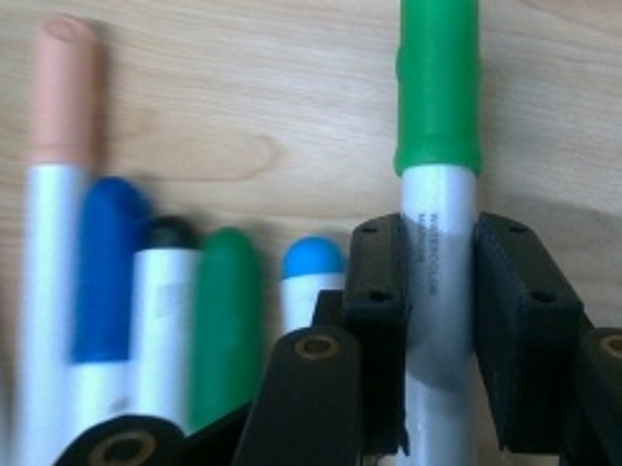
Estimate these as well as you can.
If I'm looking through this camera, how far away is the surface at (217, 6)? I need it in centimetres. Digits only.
16.4
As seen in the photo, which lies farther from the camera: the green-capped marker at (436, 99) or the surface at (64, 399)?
surface at (64, 399)
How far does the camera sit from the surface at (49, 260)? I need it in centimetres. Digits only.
15.0
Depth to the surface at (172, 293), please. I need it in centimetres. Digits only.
13.6
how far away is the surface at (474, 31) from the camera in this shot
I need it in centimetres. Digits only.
10.0
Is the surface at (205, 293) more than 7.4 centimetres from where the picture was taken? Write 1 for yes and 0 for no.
1
